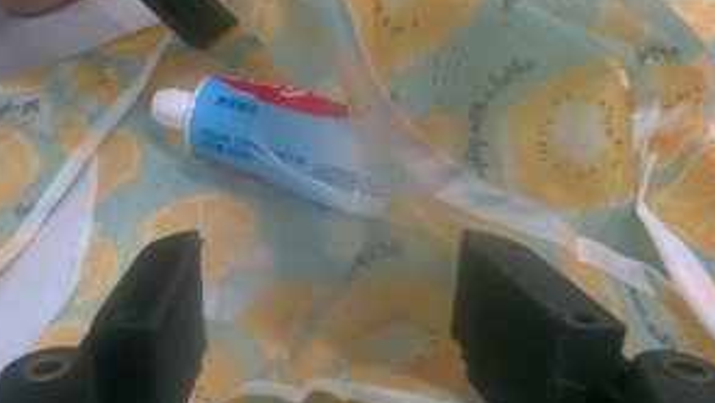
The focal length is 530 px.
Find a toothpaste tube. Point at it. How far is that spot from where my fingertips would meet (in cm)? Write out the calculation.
Where the fingertips would meet: at (324, 272), depth: about 11.2 cm
Toothpaste tube: at (274, 133), depth: about 20.1 cm
Ahead = object depth - fingertip depth = 20.1 - 11.2 = 8.9 cm
Right of the fingertips: about -1.2 cm
Down from the fingertips: about -4.7 cm
Straight-line distance = sqrt(ahead^2 + right^2 + down^2) = sqrt(8.9^2 + (-1.2)^2 + (-4.7)^2) = 10.1 cm
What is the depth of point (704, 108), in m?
0.197
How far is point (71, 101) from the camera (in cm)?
25.9
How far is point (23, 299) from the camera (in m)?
0.208
